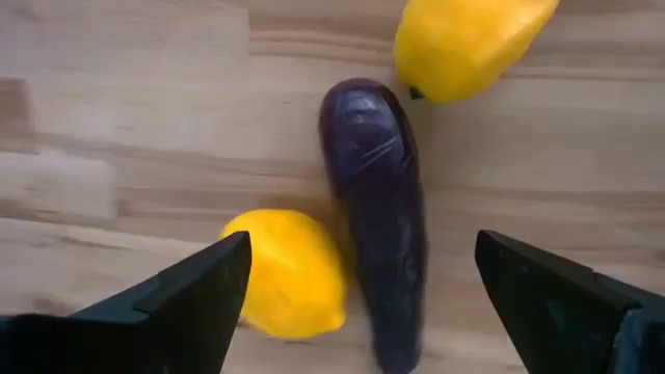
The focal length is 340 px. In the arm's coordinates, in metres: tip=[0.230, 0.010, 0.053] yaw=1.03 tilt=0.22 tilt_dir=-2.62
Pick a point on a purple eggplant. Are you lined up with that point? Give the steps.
Purple eggplant: pixel (368, 145)
Going straight down, the gripper lands at: (380, 212)
Error right in the picture ≈ -0.006 m
Error up in the picture ≈ 0.027 m
Picture right, in the arm's axes = (cos(yaw), sin(yaw)) = (cos(1.03), sin(1.03)) = (0.515, 0.857)
Picture up, in the arm's axes = (-sin(yaw), cos(yaw)) = (-0.857, 0.515)
Move = error right · picture right + error up · picture up = -0.006 · (0.515, 0.857) + 0.027 · (-0.857, 0.515) = (-0.026, 0.009) m
Goal = tip + move = (0.230, 0.010) + (-0.026, 0.009) = (0.204, 0.019) m
Distance to move = √((-0.026)² + 0.009²) = 0.028 m
Lined up (within 0.02 m)? 0.028 ≥ 0.02, so no
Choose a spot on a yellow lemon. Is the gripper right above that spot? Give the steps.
Yellow lemon: pixel (296, 287)
Going straight down, the gripper lands at: (380, 212)
Error right in the picture ≈ -0.034 m
Error up in the picture ≈ -0.034 m
Picture right, in the arm's axes = (cos(yaw), sin(yaw)) = (cos(1.03), sin(1.03)) = (0.515, 0.857)
Picture up, in the arm's axes = (-sin(yaw), cos(yaw)) = (-0.857, 0.515)
Move = error right · picture right + error up · picture up = -0.034 · (0.515, 0.857) + (-0.034) · (-0.857, 0.515) = (0.012, -0.047) m
Goal = tip + move = (0.230, 0.010) + (0.012, -0.047) = (0.242, -0.037) m
Distance to move = √(0.012² + (-0.047)²) = 0.049 m
Lined up (within 0.02 m)? 0.049 ≥ 0.02, so no
